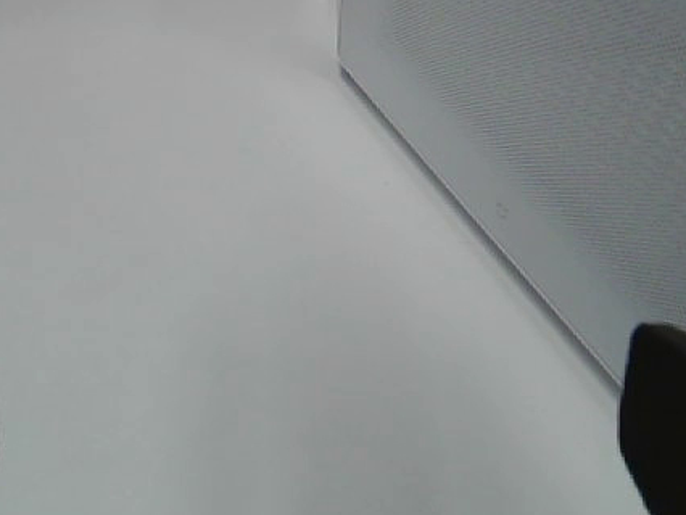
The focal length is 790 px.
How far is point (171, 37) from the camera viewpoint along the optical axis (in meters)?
0.54

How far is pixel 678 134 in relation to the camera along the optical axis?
0.981 ft

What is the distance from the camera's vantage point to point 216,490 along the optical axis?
361mm

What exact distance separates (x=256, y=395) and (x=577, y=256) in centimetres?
16.6

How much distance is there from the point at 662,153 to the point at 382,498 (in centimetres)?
18.7

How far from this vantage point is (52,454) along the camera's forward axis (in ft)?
1.21

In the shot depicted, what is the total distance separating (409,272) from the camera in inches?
16.99

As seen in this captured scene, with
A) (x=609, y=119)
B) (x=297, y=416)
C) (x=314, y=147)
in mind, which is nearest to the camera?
(x=609, y=119)

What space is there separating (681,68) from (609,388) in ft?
0.56

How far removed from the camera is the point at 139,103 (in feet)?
1.65

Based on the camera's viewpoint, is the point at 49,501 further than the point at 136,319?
No

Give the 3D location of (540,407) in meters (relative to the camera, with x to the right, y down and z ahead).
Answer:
(0.093, 0.070, 0.389)

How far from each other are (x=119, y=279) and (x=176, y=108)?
132 millimetres

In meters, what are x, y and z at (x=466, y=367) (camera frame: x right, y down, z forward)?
(0.060, 0.053, 0.400)

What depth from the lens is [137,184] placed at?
0.46 m

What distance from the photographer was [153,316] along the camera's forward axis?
1.349 ft

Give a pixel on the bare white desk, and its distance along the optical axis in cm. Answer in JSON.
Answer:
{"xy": [157, 234], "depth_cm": 44.2}

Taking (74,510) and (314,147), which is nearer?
(74,510)
